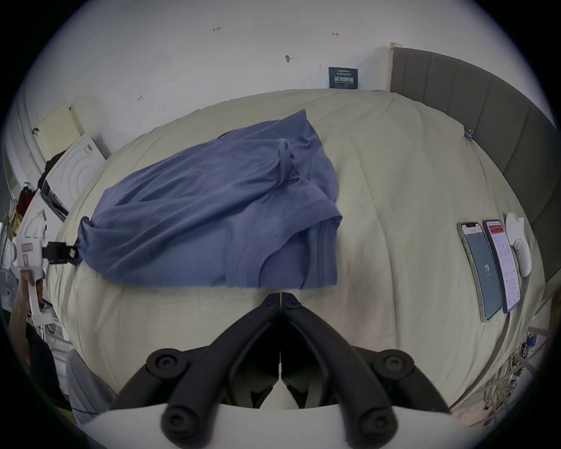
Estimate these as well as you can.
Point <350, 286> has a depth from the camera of 13.3 centimeters.
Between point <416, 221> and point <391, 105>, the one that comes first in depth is point <416, 221>.
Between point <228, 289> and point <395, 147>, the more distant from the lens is point <395, 147>.
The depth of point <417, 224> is 15.4 centimeters.
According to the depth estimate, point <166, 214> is 20.5 centimeters from the camera.
